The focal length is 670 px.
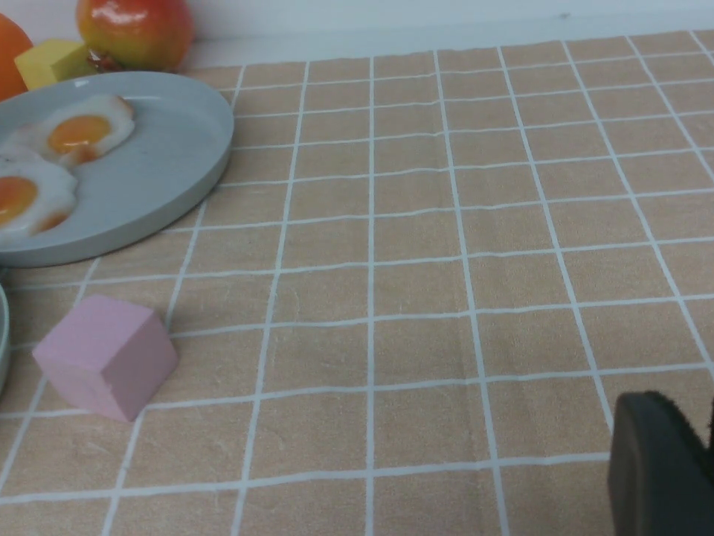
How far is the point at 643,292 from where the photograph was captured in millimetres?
305

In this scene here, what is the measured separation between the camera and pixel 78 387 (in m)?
0.281

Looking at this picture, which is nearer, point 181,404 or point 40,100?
point 181,404

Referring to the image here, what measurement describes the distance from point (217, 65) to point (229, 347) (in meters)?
0.290

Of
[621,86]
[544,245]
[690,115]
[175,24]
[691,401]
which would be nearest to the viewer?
[691,401]

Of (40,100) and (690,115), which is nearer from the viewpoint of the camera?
(690,115)

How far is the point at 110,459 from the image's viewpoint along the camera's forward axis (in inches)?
10.82

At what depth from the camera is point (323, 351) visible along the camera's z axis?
30.3 centimetres

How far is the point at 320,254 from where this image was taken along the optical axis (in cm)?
35.2

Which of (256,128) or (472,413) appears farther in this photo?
(256,128)

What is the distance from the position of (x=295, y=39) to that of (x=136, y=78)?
0.134m

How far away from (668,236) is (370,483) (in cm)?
19.8

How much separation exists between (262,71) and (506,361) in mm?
320

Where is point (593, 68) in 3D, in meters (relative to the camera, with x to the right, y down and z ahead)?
(0.166, -0.140, 0.464)

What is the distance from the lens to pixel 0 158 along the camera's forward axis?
43.3cm

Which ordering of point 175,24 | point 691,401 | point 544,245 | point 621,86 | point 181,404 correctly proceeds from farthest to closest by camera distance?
1. point 175,24
2. point 621,86
3. point 544,245
4. point 181,404
5. point 691,401

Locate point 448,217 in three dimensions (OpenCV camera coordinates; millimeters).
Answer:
(50, -28, 363)

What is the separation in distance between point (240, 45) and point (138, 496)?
0.388m

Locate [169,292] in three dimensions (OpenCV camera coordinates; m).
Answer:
(-0.092, 0.012, 0.344)

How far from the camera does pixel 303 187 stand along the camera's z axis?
1.308 feet

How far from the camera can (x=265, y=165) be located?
419 mm

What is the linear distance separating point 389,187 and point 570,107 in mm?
139

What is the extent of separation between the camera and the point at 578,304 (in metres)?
0.305
